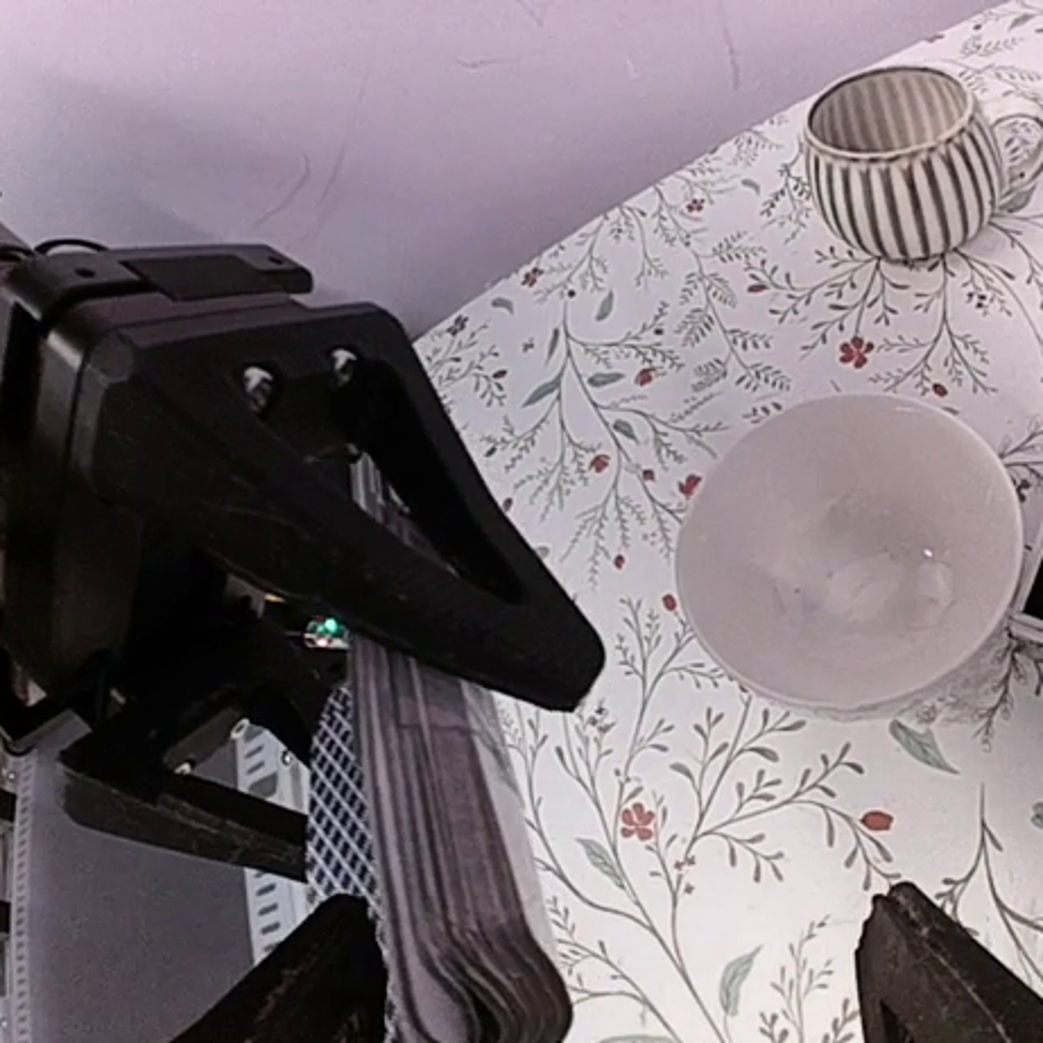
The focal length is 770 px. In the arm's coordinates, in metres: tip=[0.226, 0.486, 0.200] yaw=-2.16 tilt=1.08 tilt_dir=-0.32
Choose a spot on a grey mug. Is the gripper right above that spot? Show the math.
Grey mug: at (915, 159)
Where the gripper would land: (620, 934)
Offset right in the picture ≈ 0.100 m
Offset up in the picture ≈ 0.295 m
Picture right, in the arm's axes = (cos(yaw), sin(yaw)) = (cos(-2.16), sin(-2.16)) = (-0.556, -0.831)
Picture up, in the arm's axes = (-sin(yaw), cos(yaw)) = (0.831, -0.556)
Move = offset right × picture right + offset up × picture up = 0.100 × (-0.556, -0.831) + 0.295 × (0.831, -0.556) = (0.190, -0.247) m
New position = tip + move = (0.226, 0.486) + (0.190, -0.247) = (0.416, 0.239) m
Length of the move = √(0.190² + (-0.247)²) = 0.312 m
Lined up (within 0.02 m)? 0.312 ≥ 0.02, so no
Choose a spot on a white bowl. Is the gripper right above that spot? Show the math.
White bowl: at (849, 544)
Where the gripper would land: (620, 934)
Offset right in the picture ≈ 0.020 m
Offset up in the picture ≈ 0.147 m
Picture right, in the arm's axes = (cos(yaw), sin(yaw)) = (cos(-2.16), sin(-2.16)) = (-0.556, -0.831)
Picture up, in the arm's axes = (-sin(yaw), cos(yaw)) = (0.831, -0.556)
Move = offset right × picture right + offset up × picture up = 0.020 × (-0.556, -0.831) + 0.147 × (0.831, -0.556) = (0.111, -0.098) m
New position = tip + move = (0.226, 0.486) + (0.111, -0.098) = (0.337, 0.388) m
Length of the move = √(0.111² + (-0.098)²) = 0.148 m
Lined up (within 0.02 m)? 0.148 ≥ 0.02, so no
